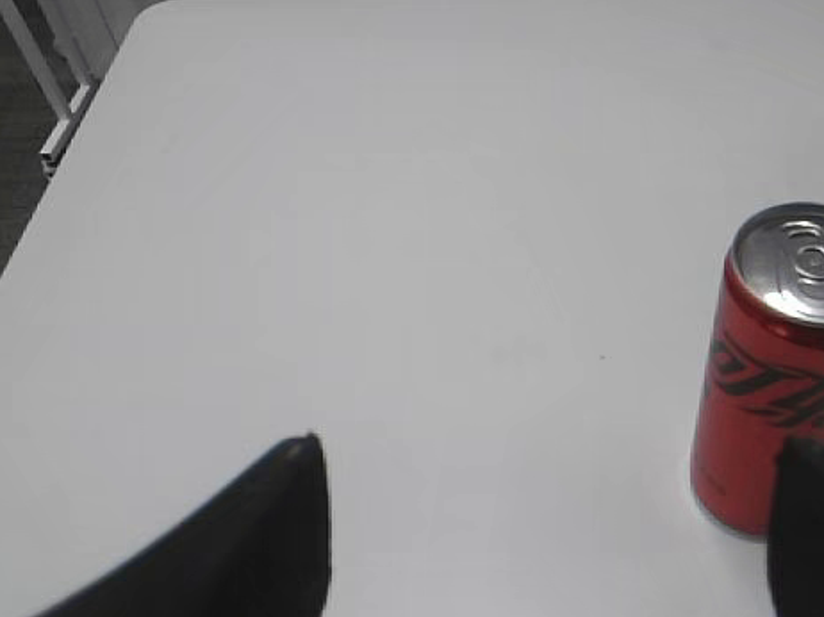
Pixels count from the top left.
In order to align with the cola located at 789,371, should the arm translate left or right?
Easy: right.
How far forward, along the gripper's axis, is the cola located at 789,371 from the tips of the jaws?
Still 14.8 cm.
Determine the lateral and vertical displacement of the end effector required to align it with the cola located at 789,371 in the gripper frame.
It's 7.9 cm right and 5.5 cm down in the gripper's frame.
